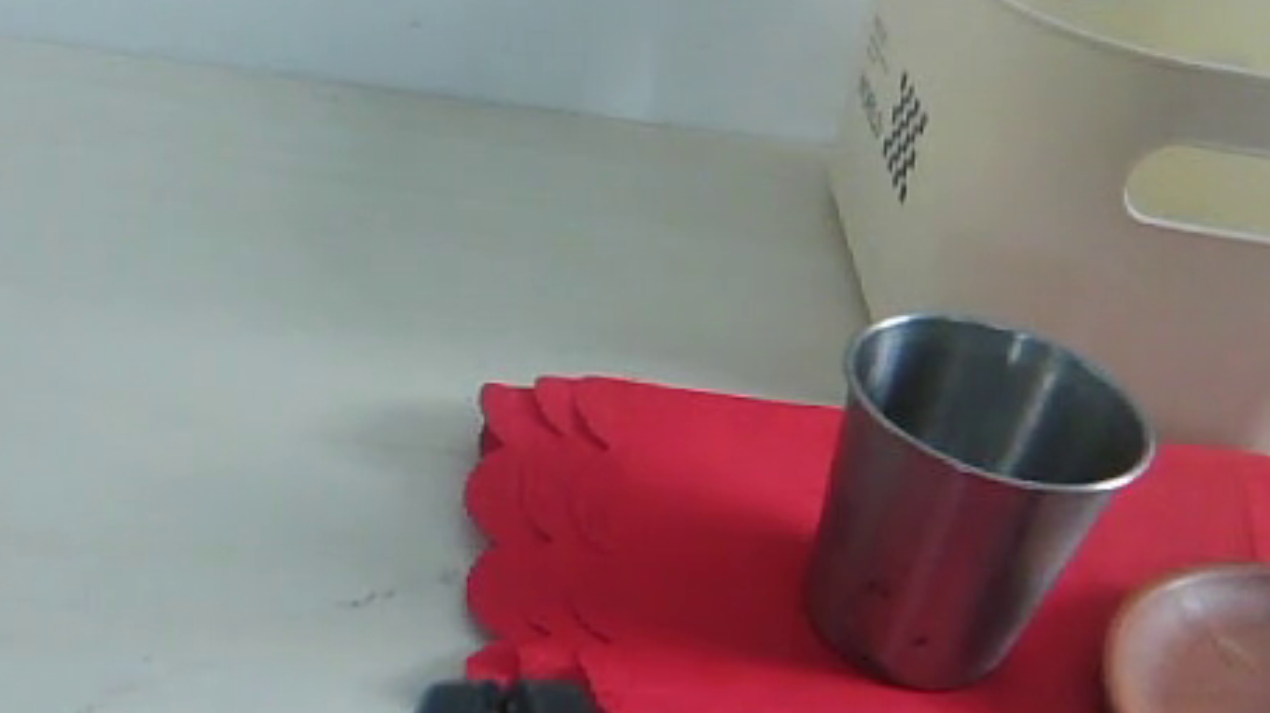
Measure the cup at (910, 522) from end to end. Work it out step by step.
Physical size ~ 9.6 cm
Edges: (826, 635), (1046, 342)
Apparent size = sqrt((1046 - 826)**2 + (635 - 342)**2) = 366 px
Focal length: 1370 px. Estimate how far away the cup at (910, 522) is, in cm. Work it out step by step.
Distance = focal length * physical size / apparent size = 1370 * 9.6 / 366 = 35.9 cm
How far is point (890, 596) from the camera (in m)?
0.34
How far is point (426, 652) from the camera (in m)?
0.36
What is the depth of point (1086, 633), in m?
0.39
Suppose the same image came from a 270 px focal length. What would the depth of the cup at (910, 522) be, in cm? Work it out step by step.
Distance = focal length * physical size / apparent size = 270 * 9.6 / 366 = 7.1 cm
